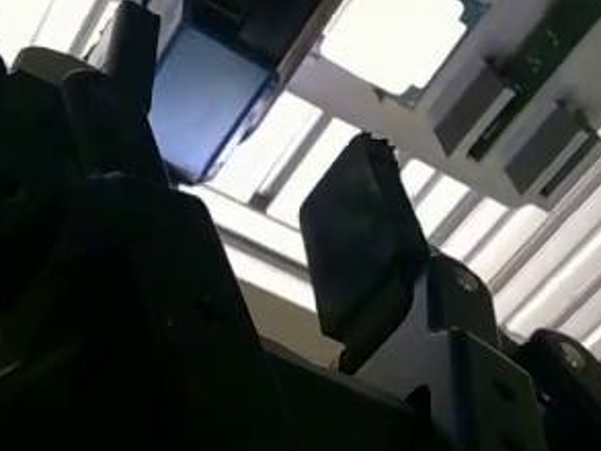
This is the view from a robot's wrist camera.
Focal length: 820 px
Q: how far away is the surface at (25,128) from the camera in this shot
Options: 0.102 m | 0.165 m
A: 0.102 m
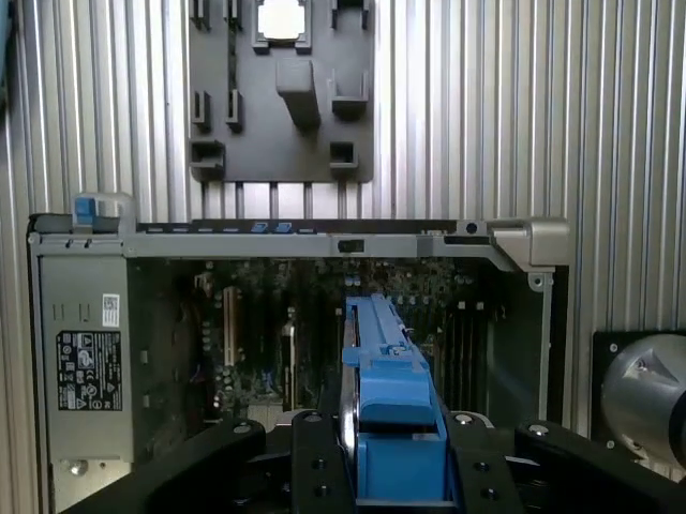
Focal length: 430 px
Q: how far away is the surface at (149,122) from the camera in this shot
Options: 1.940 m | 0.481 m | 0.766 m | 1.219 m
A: 0.481 m
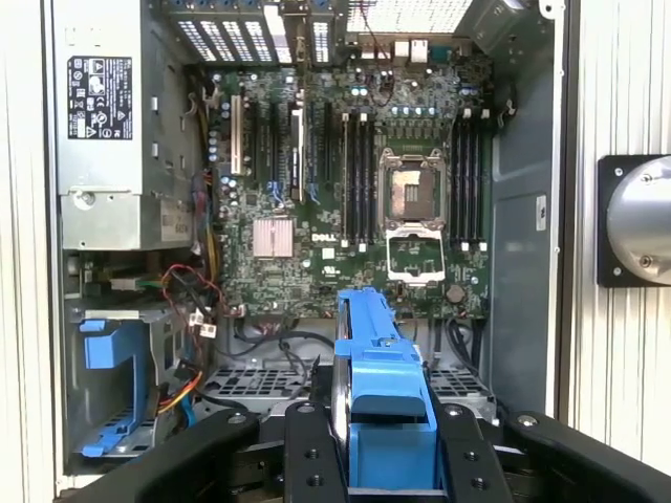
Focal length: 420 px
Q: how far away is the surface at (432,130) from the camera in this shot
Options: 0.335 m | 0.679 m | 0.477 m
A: 0.477 m
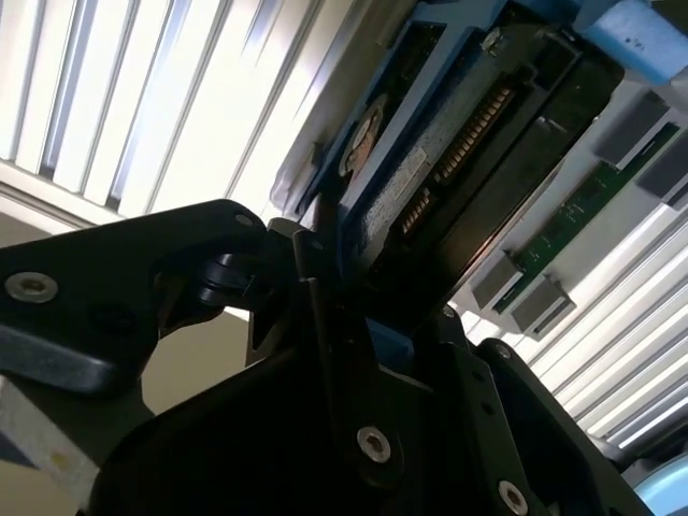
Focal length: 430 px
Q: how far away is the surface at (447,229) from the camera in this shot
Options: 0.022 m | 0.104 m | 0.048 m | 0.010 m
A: 0.104 m
